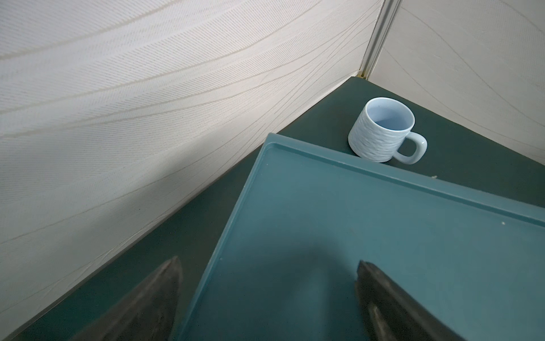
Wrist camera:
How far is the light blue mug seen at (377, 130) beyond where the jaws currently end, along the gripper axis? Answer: approximately 268 mm
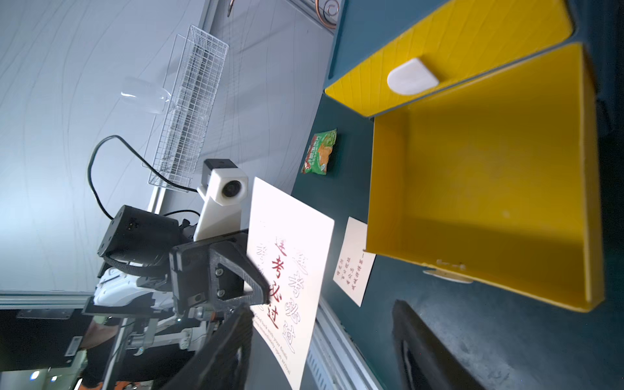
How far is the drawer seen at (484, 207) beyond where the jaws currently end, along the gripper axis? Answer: approximately 151 mm
